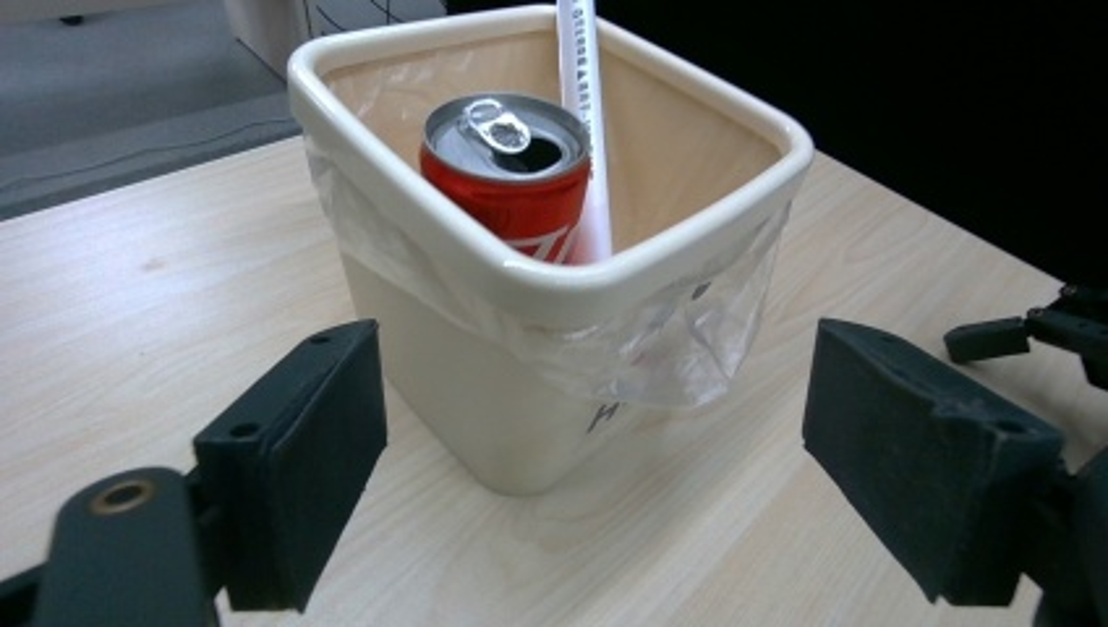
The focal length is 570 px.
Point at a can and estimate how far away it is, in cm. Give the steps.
Position in the image: (505, 163)
Opposite edges: (422, 149), (584, 190)
Span in pixels = √((584 - 422)² + (190 - 149)²) = 167 px
True span ≈ 5.3 cm
Depth = focal length × true span / span in pixels = 570 × 5.3 / 167 = 18.1 cm
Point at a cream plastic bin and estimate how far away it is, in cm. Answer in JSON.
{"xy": [537, 348], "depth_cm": 17.0}
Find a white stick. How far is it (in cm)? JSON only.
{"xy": [578, 58], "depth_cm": 24.8}
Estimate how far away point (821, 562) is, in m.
0.263
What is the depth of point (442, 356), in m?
0.222
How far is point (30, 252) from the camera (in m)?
0.323
